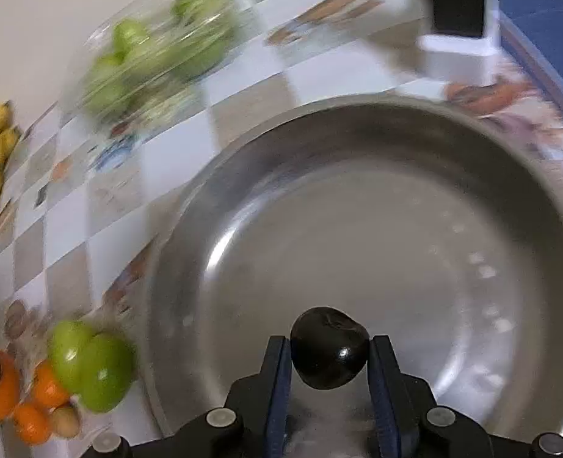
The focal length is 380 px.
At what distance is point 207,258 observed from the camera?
0.737ft

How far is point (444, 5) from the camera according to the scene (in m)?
0.176

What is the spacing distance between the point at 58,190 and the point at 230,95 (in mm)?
204

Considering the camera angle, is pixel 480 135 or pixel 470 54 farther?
pixel 470 54

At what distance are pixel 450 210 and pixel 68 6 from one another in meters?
0.458

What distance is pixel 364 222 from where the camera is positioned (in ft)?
0.671

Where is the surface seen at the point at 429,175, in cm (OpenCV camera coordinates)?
(8.2, -3.0, 19.6)

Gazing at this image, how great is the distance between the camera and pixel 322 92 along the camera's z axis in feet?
0.831

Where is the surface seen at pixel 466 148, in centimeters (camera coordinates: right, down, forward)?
(9.6, -4.4, 17.7)

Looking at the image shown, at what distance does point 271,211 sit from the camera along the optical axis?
0.743ft

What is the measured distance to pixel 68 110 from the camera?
290 mm

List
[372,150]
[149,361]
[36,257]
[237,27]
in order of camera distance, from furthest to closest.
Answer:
[36,257]
[237,27]
[372,150]
[149,361]

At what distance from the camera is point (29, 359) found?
0.904ft

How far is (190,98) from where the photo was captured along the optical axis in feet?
0.991

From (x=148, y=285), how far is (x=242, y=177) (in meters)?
0.084

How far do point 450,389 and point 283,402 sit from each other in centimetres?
11.0

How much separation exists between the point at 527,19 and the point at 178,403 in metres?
0.365

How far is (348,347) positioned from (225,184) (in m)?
0.137

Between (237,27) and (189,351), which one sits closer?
(189,351)

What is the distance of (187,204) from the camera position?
21.6 cm

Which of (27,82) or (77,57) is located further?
(27,82)

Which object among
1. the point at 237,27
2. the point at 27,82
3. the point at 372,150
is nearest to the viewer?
the point at 372,150

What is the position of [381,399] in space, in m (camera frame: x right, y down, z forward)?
(0.025, 0.043, 0.085)
